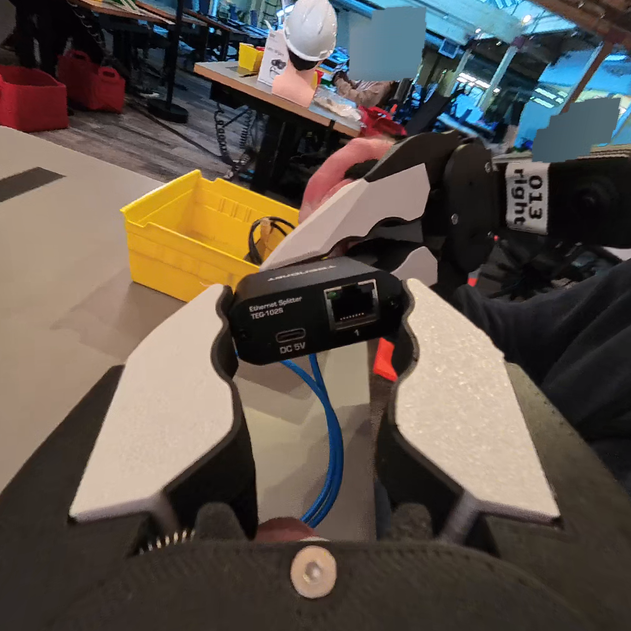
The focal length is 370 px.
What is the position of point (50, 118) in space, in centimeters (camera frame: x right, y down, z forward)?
(-167.9, -125.1, 235.6)

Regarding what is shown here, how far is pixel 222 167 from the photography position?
2.966 meters

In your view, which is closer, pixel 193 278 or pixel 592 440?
pixel 592 440

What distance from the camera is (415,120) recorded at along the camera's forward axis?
2507mm

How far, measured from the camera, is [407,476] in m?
0.069

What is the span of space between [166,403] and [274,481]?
0.994 feet

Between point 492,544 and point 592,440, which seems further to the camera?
point 592,440

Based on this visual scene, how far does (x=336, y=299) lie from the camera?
0.111 meters

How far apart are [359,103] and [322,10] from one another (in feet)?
4.303

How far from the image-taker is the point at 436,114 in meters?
2.444

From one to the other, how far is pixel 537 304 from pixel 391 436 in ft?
1.388

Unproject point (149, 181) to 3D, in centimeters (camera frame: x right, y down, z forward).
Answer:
(-33.2, -26.9, 74.4)

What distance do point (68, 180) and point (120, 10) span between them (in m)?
2.975

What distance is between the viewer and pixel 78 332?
405 millimetres

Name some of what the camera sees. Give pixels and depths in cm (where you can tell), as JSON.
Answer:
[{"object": "black cord", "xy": [262, 236]}, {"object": "black ethernet switch", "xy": [304, 322], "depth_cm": 11.2}, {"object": "yellow bin", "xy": [185, 240], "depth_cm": 43.2}]

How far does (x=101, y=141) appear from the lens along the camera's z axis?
255.0 centimetres

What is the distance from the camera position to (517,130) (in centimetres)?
428.8

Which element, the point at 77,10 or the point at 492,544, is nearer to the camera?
the point at 492,544
